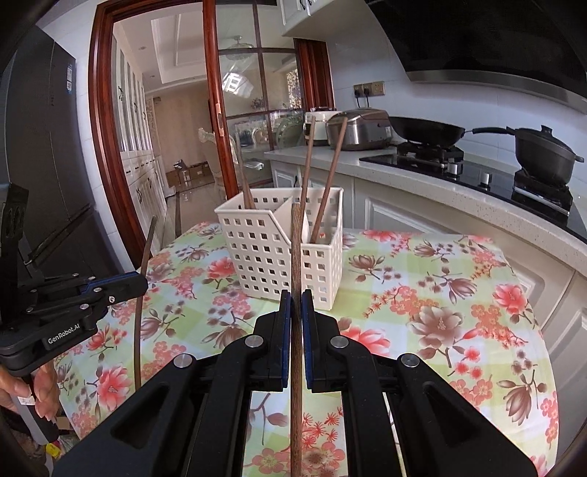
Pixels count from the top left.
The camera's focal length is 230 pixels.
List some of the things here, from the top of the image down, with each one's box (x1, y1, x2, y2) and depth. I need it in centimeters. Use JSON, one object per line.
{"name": "silver rice cooker", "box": [326, 108, 393, 151], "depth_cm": 94.1}
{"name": "white kitchen appliance", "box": [304, 108, 340, 146], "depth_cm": 118.8}
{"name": "black frying pan", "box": [389, 117, 465, 148], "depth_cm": 59.0}
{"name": "white chair", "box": [198, 128, 242, 202], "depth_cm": 211.8}
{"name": "cardboard box", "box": [188, 164, 204, 181], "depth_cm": 515.6}
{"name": "cardboard box", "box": [166, 170, 181, 187], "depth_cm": 479.1}
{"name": "white plastic basket", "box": [215, 187, 343, 310], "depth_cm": 27.6}

